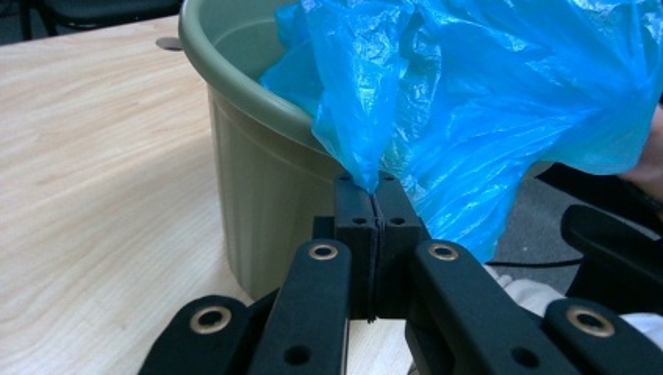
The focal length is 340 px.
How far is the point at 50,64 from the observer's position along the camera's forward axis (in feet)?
1.39

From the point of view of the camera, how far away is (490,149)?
4.97 inches

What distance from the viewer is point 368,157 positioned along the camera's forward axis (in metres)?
0.10

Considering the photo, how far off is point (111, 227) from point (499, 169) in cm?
29.9

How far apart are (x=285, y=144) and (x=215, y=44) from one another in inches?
4.22

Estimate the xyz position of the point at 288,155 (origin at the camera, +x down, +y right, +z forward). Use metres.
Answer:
(-0.013, -0.018, 0.145)

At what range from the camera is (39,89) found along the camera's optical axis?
1.267 ft

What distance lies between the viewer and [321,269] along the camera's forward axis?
0.07 m

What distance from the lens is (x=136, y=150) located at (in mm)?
355

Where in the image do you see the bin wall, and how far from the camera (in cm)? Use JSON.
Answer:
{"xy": [258, 203], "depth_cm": 18.0}

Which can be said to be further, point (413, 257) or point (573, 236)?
point (573, 236)

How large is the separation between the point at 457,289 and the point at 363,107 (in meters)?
0.06

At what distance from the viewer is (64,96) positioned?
0.39m

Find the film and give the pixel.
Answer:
(368, 167)

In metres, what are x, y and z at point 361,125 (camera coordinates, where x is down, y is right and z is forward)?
(-0.018, 0.010, 0.101)

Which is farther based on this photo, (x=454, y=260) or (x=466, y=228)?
(x=466, y=228)

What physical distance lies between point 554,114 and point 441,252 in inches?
4.01

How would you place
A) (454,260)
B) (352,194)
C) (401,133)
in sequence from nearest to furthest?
(454,260)
(352,194)
(401,133)

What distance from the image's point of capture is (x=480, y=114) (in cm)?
12.5
